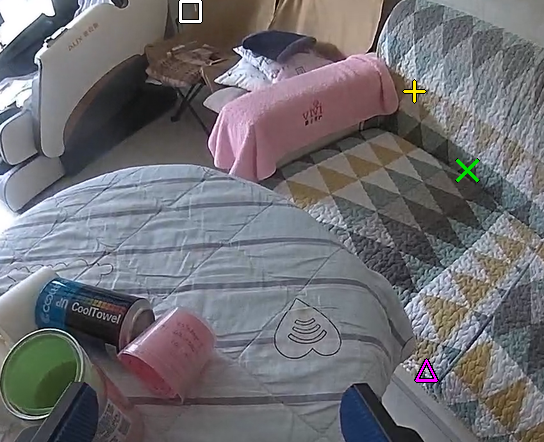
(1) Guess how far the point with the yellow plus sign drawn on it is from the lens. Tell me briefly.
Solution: I'd estimate 1.148m.
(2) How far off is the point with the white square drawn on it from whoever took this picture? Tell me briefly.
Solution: Maybe 2.282m.
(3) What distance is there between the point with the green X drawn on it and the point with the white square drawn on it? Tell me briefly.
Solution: Roughly 2.004m.
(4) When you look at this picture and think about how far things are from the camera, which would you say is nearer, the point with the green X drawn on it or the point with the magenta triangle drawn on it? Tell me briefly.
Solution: That's the point with the magenta triangle drawn on it.
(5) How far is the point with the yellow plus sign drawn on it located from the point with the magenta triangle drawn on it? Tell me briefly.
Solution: Roughly 0.830m.
